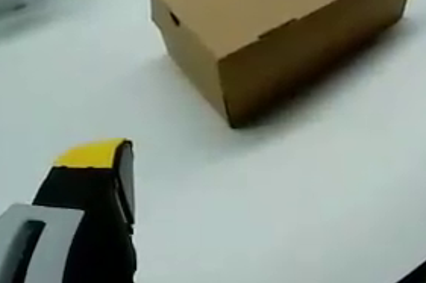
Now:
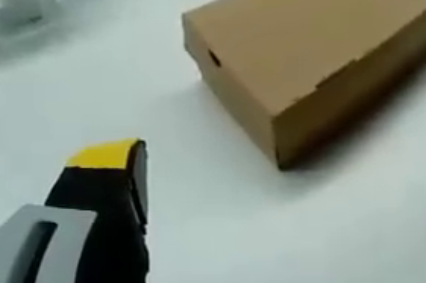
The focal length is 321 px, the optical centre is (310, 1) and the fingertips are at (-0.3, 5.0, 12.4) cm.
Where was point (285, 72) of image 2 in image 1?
[234, 27]
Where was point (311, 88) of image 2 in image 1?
[255, 38]
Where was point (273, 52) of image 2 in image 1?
[225, 12]
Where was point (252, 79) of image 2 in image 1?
[204, 32]
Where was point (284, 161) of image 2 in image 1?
[235, 116]
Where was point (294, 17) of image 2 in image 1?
out of view
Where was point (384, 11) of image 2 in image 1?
out of view
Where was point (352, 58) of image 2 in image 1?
[293, 17]
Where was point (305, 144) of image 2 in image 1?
[255, 101]
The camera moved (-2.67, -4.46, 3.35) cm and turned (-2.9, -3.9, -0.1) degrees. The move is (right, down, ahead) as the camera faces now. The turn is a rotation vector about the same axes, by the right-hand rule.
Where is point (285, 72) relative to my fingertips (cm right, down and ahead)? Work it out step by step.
In image 1: (234, 27)
Lens distortion: small
Without the rotation = (234, 27) rotated by (2.9, 3.9, 0.1) degrees = (257, 10)
Shift in y = 10 - 72 = -62 px
Pixels from centre = 10 - 1 = 9 px
Depth = (focal length · move down - pixels from centre · move ahead) / shift = (321 · (-4.46) - 9 · 3.35) / (-62) = (-1431.66 - 30.15) / (-62) = -1461.81 / (-62) = 23.6 cm
Right of the camera = (x - centre x) · depth / focal length = (285 - 310) · 23.6 / 321 = -1.8 cm
Down from the camera = (y - centre y) · depth / focal length = (72 - 1) · 23.6 / 321 = 5.2 cm
From the fingertips = (right, down, depth) - fingertips = (-1.8, 5.2, 23.6) - (-0.3, 5.0, 12.4) = (-1.5, 0.2, 11.2) cm
Between the fingers? no
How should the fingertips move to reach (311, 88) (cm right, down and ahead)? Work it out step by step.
In image 1: (255, 38)
Lens distortion: small
Without the rotation = (255, 38) rotated by (2.9, 3.9, 0.1) degrees = (277, 21)
Shift in y = 21 - 88 = -67 px
Pixels from centre = 21 - 1 = 20 px
Depth = (focal length · move down - pixels from centre · move ahead) / shift = (321 · (-4.46) - 20 · 3.35) / (-67) = (-1431.66 - 67) / (-67) = -1498.66 / (-67) = 22.4 cm
Right of the camera = (x - centre x) · depth / focal length = (311 - 310) · 22.4 / 321 = 0.1 cm
Down from the camera = (y - centre y) · depth / focal length = (88 - 1) · 22.4 / 321 = 6.1 cm
From the fingertips = (right, down, depth) - fingertips = (0.1, 6.1, 22.4) - (-0.3, 5.0, 12.4) = (0.4, 1.1, 10.0) cm
Between the fingers? no
